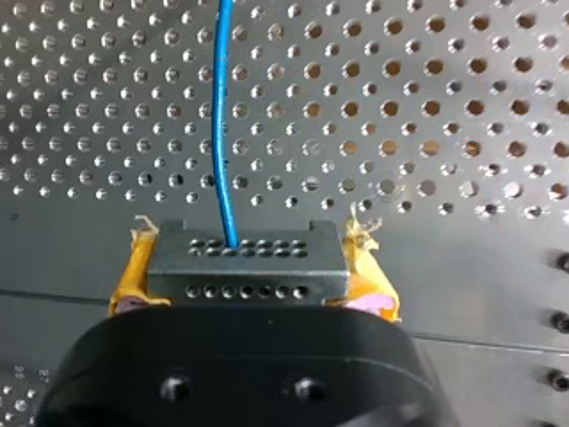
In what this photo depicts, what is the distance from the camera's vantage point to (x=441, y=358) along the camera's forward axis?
0.291 meters

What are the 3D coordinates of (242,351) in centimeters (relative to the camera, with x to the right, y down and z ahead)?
(-0.6, 2.0, 7.7)

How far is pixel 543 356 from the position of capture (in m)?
0.280

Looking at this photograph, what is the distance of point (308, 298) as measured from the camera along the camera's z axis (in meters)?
0.111

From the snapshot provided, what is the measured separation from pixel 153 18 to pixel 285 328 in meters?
0.262

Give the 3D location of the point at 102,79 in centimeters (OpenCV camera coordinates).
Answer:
(-10.8, -8.0, 31.0)

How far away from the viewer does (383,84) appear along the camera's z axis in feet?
0.912

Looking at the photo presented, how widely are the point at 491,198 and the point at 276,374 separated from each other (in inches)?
9.00

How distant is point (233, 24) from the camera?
289 millimetres

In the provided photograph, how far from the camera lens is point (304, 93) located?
287 mm

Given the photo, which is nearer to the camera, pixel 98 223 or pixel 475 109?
pixel 475 109

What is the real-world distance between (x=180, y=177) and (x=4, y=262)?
14.0 centimetres

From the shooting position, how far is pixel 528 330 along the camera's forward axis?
0.918ft

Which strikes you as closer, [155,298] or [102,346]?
[102,346]

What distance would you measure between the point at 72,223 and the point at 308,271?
259 millimetres

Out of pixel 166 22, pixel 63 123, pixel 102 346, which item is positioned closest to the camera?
pixel 102 346

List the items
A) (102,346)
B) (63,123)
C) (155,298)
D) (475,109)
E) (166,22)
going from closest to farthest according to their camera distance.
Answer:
(102,346) < (155,298) < (475,109) < (166,22) < (63,123)

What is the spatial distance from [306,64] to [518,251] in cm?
14.3

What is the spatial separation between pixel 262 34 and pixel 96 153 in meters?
0.122

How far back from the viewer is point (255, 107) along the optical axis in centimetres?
29.4

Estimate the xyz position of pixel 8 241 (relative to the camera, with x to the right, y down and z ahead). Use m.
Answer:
(-0.182, 0.018, 0.341)

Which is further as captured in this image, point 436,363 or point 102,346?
point 436,363

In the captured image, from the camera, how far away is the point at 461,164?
0.904 feet
